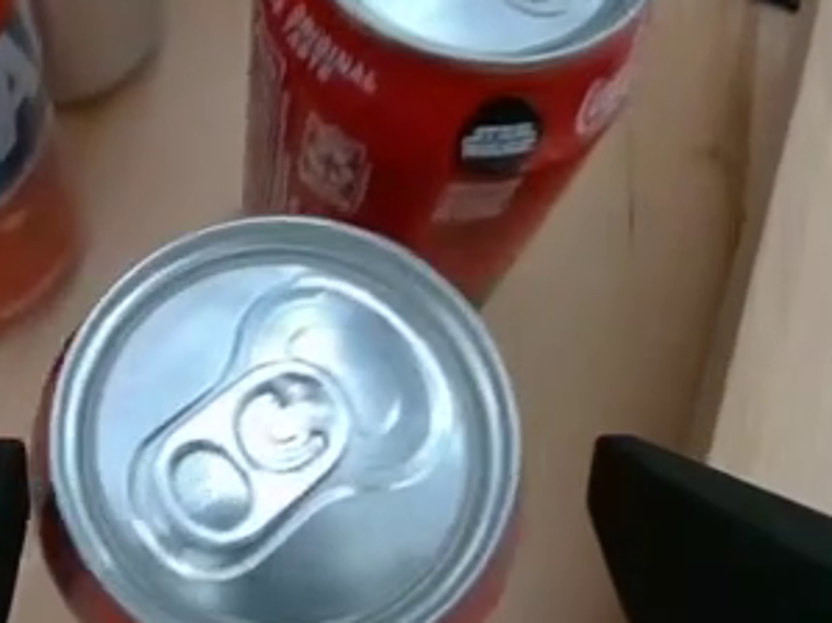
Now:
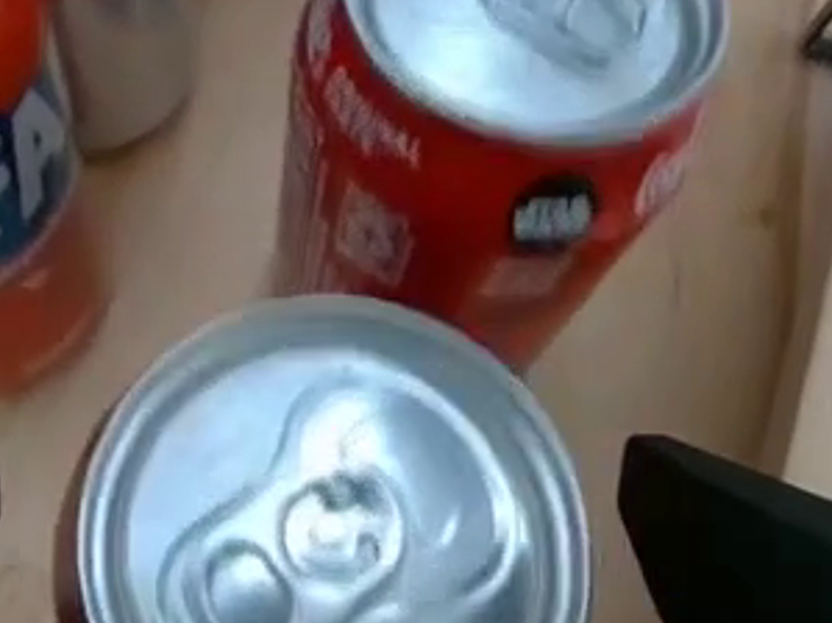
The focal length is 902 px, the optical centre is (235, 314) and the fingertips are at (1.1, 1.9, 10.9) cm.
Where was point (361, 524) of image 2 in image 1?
[311, 419]
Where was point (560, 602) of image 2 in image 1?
[492, 481]
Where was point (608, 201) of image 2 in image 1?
[551, 123]
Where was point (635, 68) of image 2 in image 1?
out of view
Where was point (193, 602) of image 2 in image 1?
[160, 497]
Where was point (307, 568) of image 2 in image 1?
[264, 461]
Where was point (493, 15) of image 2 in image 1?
out of view
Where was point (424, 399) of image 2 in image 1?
[368, 304]
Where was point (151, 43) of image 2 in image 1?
out of view
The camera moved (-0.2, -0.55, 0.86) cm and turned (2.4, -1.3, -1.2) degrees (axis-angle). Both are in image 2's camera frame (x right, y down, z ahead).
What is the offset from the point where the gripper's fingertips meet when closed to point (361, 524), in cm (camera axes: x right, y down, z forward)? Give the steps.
Same point in image 1: (311, 419)
Lens distortion: small
Corrected for the turn = (311, 419) rotated by (-2.4, 1.3, 1.2) degrees = (330, 460)
Parallax in y = 460 - 524 = -64 px
Pixels from centre = 460 - 314 = 146 px
Depth = (focal length × move down - pixels from centre × move ahead) / parallax = (902 × (-0.55) - 146 × 0.86) / (-64) = (-496.1 - 125.56) / (-64) = -621.66 / (-64) = 9.7 cm
Right of the camera = (x - centre x) × depth / focal length = (361 - 235) × 9.7 / 902 = 1.4 cm
Down from the camera = (y - centre y) × depth / focal length = (524 - 314) × 9.7 / 902 = 2.3 cm
From the fingertips = (right, down, depth) - fingertips = (1.4, 2.3, 9.7) - (1.1, 1.9, 10.9) = (0.3, 0.4, -1.2) cm
Between the fingers? yes
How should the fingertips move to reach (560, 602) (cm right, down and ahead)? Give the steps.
Same point in image 1: (492, 481)
Lens distortion: small
Corrected for the turn = (492, 481) rotated by (-2.4, 1.3, 1.2) degrees = (513, 527)
Parallax in y = 527 - 602 = -75 px
Pixels from centre = 527 - 314 = 213 px
Depth = (focal length × move down - pixels from centre × move ahead) / parallax = (902 × (-0.55) - 213 × 0.86) / (-75) = (-496.1 - 183.18) / (-75) = -679.28 / (-75) = 9.1 cm
Right of the camera = (x - centre x) × depth / focal length = (560 - 235) × 9.1 / 902 = 3.3 cm
Down from the camera = (y - centre y) × depth / focal length = (602 - 314) × 9.1 / 902 = 2.9 cm
From the fingertips = (right, down, depth) - fingertips = (3.3, 2.9, 9.1) - (1.1, 1.9, 10.9) = (2.2, 1.0, -1.8) cm
Between the fingers? maybe
